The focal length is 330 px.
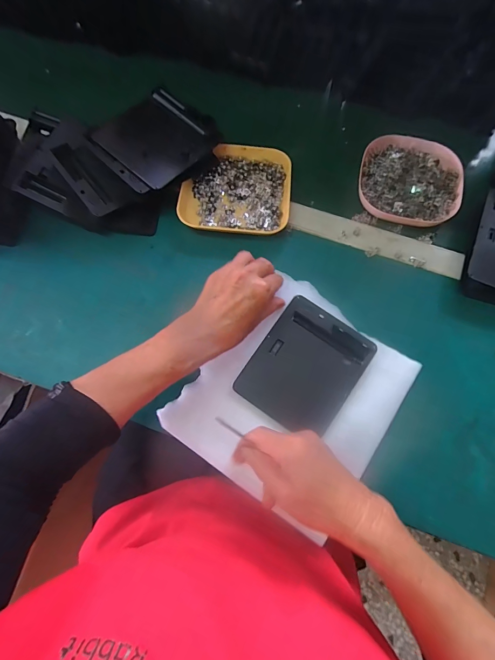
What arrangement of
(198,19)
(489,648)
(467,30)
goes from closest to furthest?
(489,648)
(467,30)
(198,19)

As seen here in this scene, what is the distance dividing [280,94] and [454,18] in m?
0.228

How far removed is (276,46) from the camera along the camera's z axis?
46.4 centimetres

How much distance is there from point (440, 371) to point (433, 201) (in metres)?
0.232

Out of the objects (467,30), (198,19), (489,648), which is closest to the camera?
(489,648)

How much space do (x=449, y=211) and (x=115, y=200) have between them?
0.438m

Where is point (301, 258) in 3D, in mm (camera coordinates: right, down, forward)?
(71, -95, 435)

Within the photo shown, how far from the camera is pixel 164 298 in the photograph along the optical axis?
43.3 centimetres

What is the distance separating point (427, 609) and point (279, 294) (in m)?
0.306

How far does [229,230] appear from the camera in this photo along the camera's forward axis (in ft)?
1.433

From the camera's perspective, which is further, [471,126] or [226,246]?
[471,126]

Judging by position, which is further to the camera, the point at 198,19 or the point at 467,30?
the point at 198,19

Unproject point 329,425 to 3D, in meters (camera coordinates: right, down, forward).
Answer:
(0.090, 0.104, 0.362)

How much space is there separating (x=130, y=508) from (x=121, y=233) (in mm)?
346

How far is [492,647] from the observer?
230 mm

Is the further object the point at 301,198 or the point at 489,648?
the point at 301,198

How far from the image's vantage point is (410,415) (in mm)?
373

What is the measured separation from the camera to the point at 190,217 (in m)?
0.440

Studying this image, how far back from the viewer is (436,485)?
1.168 feet

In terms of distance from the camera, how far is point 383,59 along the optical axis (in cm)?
45.0

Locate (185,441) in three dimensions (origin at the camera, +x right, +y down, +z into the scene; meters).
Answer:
(-0.068, 0.122, 0.360)

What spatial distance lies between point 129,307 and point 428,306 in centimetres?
38.0

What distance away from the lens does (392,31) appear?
0.419 meters
